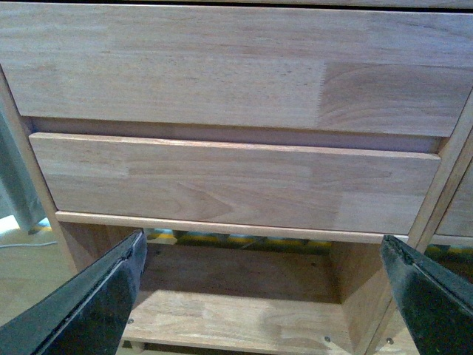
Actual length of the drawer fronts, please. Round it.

54 cm

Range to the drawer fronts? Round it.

41 cm

